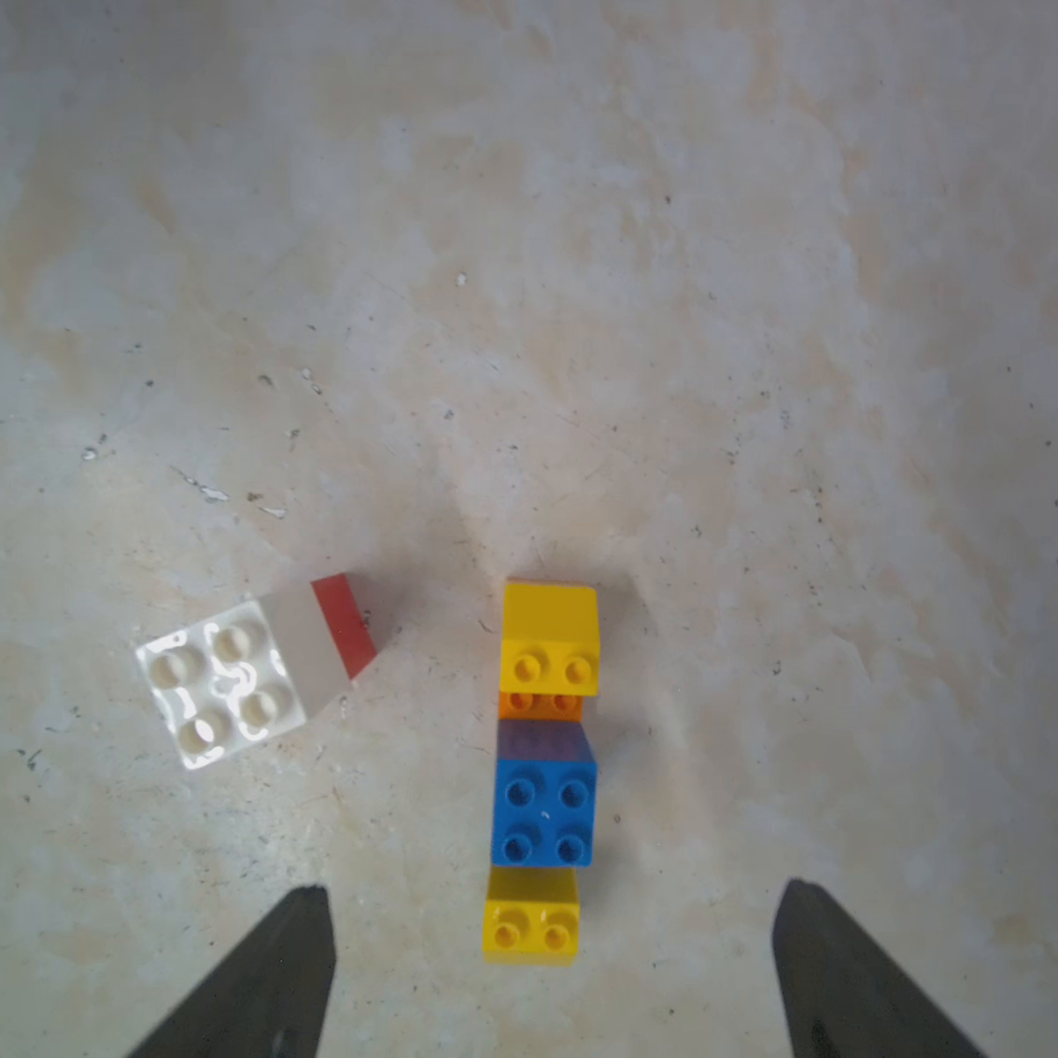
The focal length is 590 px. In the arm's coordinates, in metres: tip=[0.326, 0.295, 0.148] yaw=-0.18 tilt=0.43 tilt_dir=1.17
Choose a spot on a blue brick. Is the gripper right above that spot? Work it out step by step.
Blue brick: pixel (545, 758)
Going straight down, the gripper lands at: (530, 688)
Gap right in the image ≈ 0.003 m
Gap up in the image ≈ -0.012 m
Image right, in the arm's axes = (cos(yaw), sin(yaw)) = (cos(-0.18), sin(-0.18)) = (0.984, -0.179)
Image up, in the arm's axes = (-sin(yaw), cos(yaw)) = (0.179, 0.984)
Move = gap right × image right + gap up × image up = 0.003 × (0.984, -0.179) + (-0.012) × (0.179, 0.984) = (0.001, -0.012) m
New position = tip + move = (0.326, 0.295) + (0.001, -0.012) = (0.327, 0.283) m
Distance to move = √(0.001² + (-0.012)²) = 0.012 m
Lined up (within 0.02 m)? 0.012 < 0.02, so yes
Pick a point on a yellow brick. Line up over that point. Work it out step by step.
Yellow brick: pixel (550, 626)
Going straight down, the gripper lands at: (530, 688)
Gap right in the image ≈ 0.005 m
Gap up in the image ≈ 0.024 m
Image right, in the arm's axes = (cos(yaw), sin(yaw)) = (cos(-0.18), sin(-0.18)) = (0.984, -0.179)
Image up, in the arm's axes = (-sin(yaw), cos(yaw)) = (0.179, 0.984)
Move = gap right × image right + gap up × image up = 0.005 × (0.984, -0.179) + 0.024 × (0.179, 0.984) = (0.009, 0.023) m
New position = tip + move = (0.326, 0.295) + (0.009, 0.023) = (0.335, 0.318) m
Distance to move = √(0.009² + 0.023²) = 0.025 m
Lined up before moving (within 0.02 m)? 0.025 ≥ 0.02, so no
